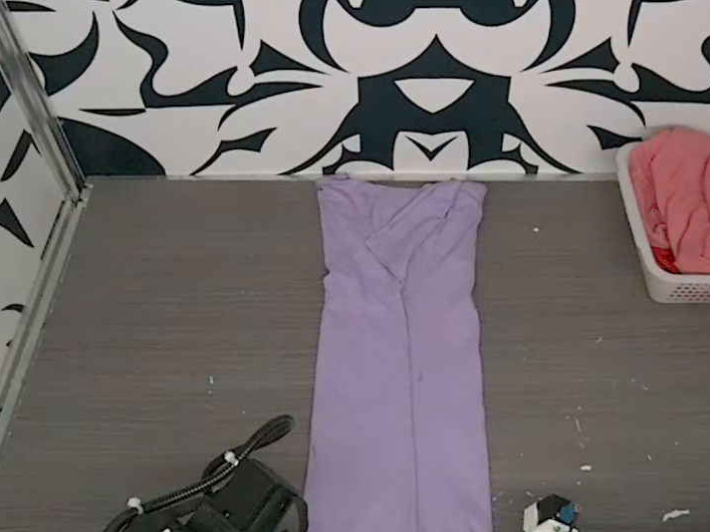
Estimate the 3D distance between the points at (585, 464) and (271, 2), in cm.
73.4
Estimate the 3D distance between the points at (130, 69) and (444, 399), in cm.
66.2
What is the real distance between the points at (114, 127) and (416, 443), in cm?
70.6
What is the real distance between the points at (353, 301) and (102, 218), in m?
0.47
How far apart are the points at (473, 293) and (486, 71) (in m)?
0.34
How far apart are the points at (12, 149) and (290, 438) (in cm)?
68.1
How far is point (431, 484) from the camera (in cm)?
90.2
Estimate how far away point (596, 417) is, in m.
0.97
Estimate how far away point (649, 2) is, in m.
1.05
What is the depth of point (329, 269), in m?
1.10
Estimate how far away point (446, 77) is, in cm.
112.5
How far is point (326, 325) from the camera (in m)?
1.05
